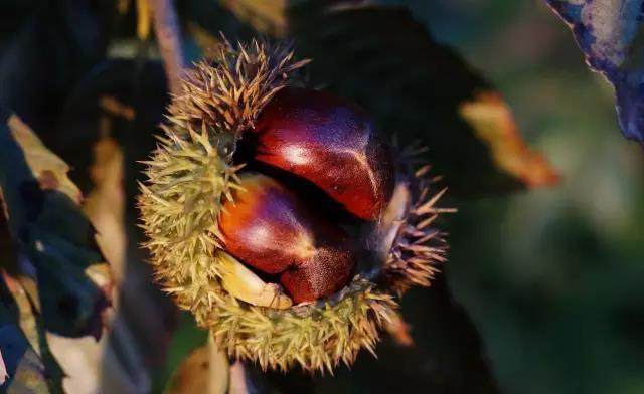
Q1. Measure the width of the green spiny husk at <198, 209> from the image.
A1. 6.4 cm

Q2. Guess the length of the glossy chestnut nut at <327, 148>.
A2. 3.1 cm

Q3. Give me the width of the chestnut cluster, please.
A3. 3.0 cm

